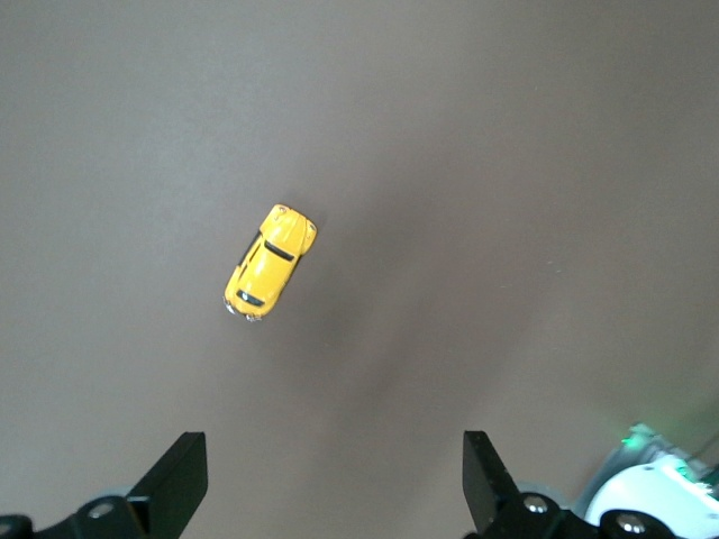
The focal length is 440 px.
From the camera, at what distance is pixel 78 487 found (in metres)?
0.415

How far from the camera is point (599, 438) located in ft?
1.773

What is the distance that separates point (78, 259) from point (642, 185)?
22.84 inches

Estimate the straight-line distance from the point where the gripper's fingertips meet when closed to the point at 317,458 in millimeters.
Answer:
330

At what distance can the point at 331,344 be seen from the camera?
0.443 meters

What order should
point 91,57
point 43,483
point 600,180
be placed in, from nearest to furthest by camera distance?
point 91,57, point 43,483, point 600,180

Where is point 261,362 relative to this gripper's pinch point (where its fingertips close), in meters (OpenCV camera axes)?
(-0.090, 0.025, 0.267)

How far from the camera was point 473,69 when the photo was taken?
1.382 feet

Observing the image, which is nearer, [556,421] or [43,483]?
[43,483]

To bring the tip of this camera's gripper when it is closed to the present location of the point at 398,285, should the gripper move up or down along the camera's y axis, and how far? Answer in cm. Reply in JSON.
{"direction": "up", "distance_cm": 5.1}

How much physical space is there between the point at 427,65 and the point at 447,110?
0.046 m

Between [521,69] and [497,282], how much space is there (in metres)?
0.217

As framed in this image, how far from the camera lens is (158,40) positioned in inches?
14.19

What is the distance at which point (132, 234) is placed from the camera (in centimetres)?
38.4

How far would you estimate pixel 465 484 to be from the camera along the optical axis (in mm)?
145

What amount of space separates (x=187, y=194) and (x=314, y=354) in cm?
19.4

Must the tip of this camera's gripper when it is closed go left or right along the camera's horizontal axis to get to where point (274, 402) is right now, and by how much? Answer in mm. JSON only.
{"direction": "left", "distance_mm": 79}

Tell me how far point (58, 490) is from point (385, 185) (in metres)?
0.428

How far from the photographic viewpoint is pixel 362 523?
49.0cm

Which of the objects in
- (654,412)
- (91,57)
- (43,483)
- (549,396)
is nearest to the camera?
(91,57)

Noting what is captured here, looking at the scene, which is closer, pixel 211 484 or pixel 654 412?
pixel 211 484

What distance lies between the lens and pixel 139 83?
1.192 feet

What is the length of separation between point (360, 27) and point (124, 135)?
22.8 centimetres

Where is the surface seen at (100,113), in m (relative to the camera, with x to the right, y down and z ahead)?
(-0.220, -0.134, 0.361)

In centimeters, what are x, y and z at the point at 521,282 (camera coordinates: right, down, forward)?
(17.4, 0.9, 47.6)

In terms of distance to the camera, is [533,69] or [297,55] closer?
[297,55]

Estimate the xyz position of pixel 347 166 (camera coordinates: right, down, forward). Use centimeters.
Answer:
(-1.4, -10.2, 41.4)
